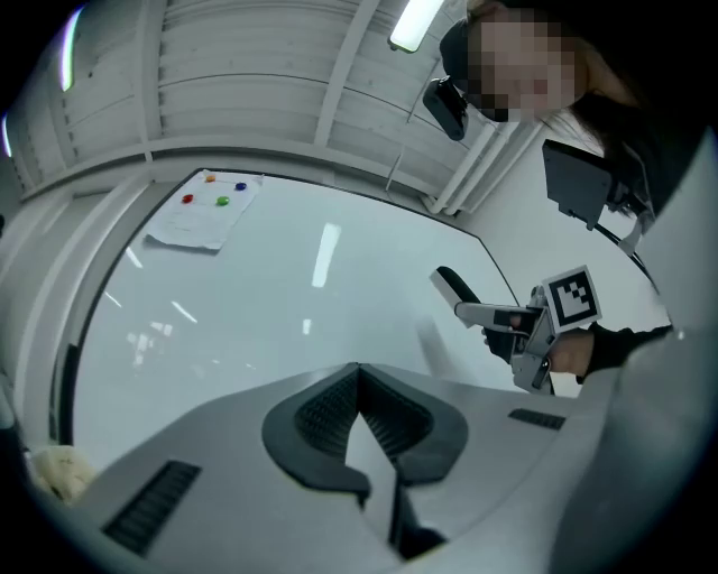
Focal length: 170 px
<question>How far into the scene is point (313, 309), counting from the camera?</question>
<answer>10.3 in.</answer>
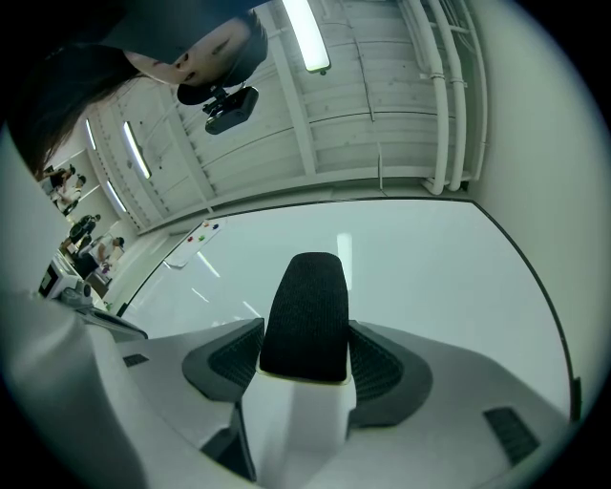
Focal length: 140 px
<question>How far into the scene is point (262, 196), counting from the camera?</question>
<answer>72.1 in.</answer>
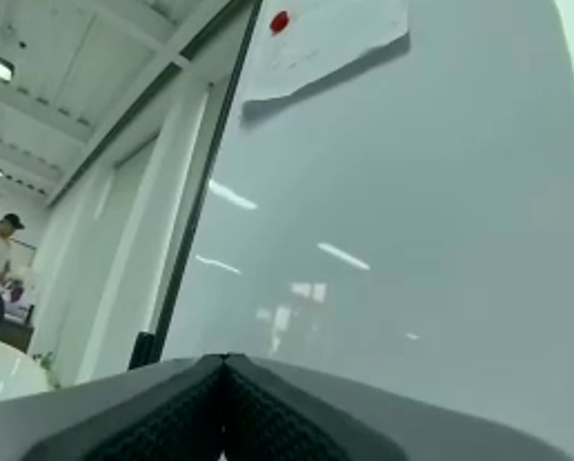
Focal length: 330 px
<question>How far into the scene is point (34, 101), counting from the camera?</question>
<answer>103.7 in.</answer>
